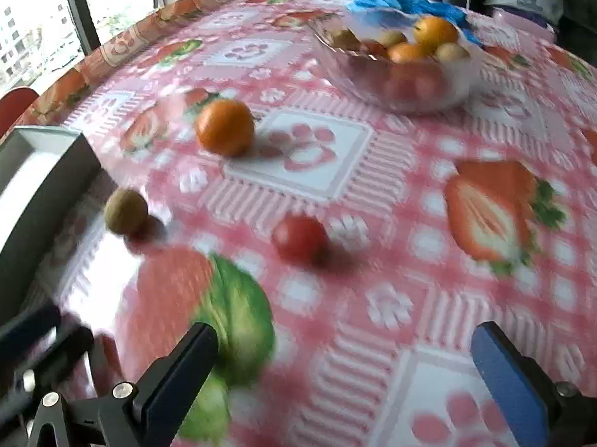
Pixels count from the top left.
The span of the red tomato at 300,239 from edge to edge is 2.4 centimetres.
Of the bowl and the red tomato at 300,239, the shallower in depth is the red tomato.
The z-distance from the camera to the brown fruit at 125,208 is 12.5 centimetres.
